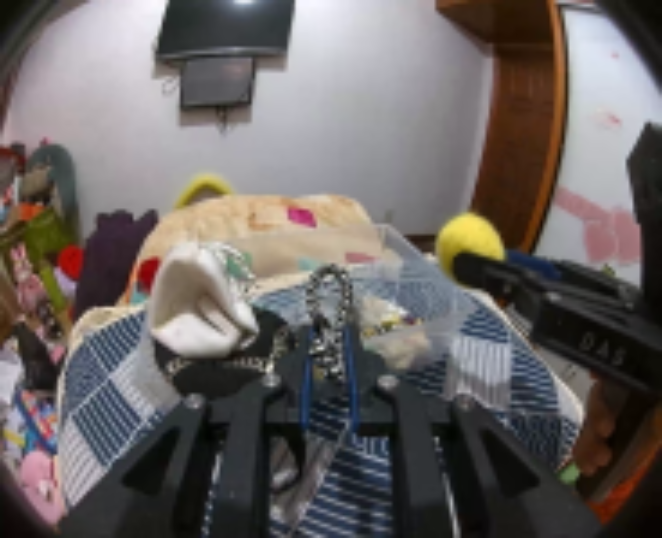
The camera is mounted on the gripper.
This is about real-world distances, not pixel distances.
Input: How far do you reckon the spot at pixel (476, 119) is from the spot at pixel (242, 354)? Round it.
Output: 245 centimetres
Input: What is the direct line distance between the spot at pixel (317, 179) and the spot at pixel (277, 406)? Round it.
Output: 159 centimetres
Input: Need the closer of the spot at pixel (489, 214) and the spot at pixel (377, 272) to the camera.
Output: the spot at pixel (377, 272)
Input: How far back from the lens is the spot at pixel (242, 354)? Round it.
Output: 12 centimetres
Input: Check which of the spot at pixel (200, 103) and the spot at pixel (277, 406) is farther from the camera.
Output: the spot at pixel (200, 103)
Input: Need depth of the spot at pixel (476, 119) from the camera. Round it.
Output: 169 centimetres
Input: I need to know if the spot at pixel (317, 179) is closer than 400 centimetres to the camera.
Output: yes
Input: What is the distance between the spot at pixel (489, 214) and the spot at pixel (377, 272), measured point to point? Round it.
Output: 205 centimetres
